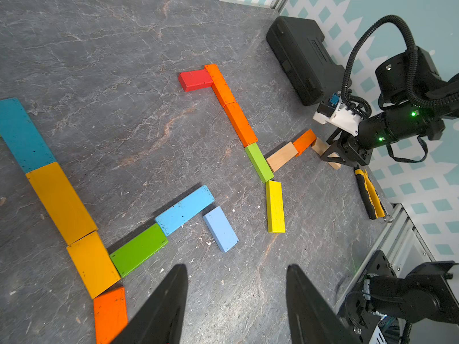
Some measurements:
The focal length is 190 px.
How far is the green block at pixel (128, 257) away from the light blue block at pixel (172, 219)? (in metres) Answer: It's about 0.064 m.
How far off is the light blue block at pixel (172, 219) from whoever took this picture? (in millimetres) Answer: It's about 265 mm away.
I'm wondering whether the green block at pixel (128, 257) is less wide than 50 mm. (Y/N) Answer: Y
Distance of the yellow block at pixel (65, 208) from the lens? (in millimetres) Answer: It's roughly 218 mm from the lens.
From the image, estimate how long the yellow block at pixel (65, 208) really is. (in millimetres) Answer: Maybe 89 mm.
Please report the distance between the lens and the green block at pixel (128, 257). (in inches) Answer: The green block at pixel (128, 257) sits about 9.0 in away.
